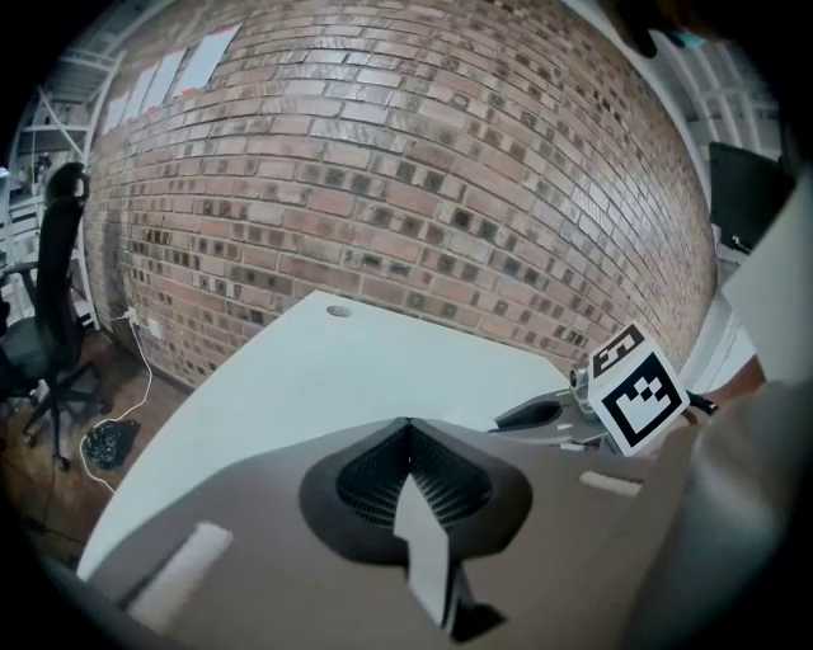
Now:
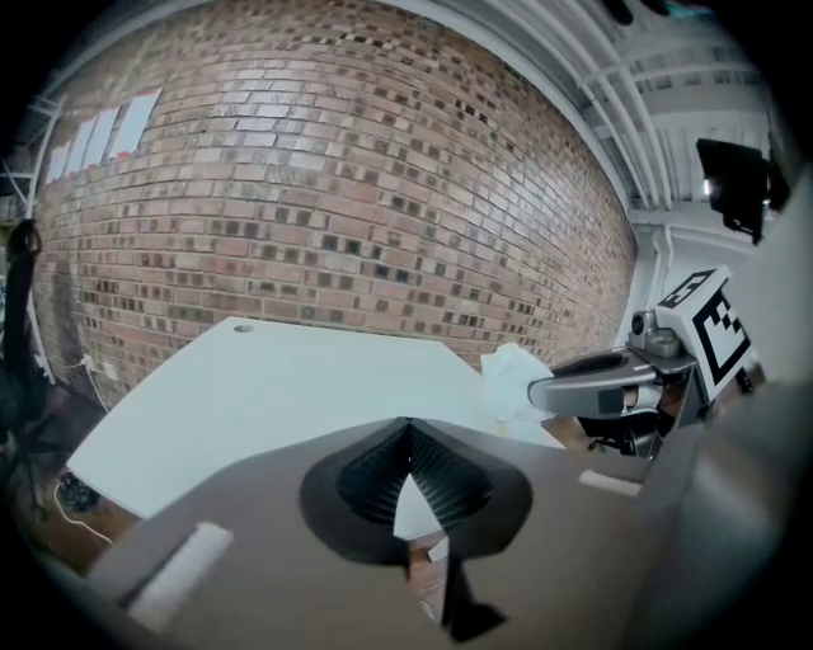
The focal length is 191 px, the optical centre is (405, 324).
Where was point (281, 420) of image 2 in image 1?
hidden
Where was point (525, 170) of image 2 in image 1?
[648, 183]
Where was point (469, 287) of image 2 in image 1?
[587, 302]
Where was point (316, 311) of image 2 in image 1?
[427, 301]
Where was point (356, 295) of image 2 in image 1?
[477, 289]
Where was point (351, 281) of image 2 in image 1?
[476, 271]
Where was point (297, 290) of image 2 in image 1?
[410, 271]
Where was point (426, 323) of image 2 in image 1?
[537, 334]
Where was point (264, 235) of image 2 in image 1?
[379, 194]
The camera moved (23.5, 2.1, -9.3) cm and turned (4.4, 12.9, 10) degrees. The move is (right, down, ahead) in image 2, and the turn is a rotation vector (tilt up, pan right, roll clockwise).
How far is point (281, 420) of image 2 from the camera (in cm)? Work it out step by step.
In image 1: hidden, so can't triangulate
Depth by eye: about 23.8 cm
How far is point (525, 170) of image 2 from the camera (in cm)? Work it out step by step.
In image 1: (648, 183)
Lens distortion: too large to triangulate
Depth by eye: about 69.0 cm
